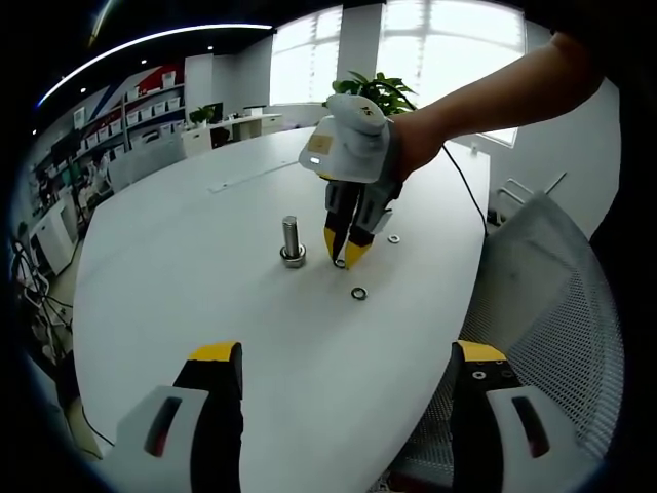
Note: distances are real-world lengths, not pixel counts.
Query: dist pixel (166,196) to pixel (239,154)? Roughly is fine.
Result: roughly 15 in
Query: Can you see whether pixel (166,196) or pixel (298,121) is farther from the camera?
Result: pixel (298,121)
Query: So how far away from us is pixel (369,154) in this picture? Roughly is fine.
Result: roughly 6 in
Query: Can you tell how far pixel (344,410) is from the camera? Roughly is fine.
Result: roughly 6 in
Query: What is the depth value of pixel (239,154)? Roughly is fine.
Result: roughly 29 in
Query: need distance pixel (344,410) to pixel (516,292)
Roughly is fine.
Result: roughly 10 in
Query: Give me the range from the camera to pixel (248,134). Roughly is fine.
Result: roughly 103 in
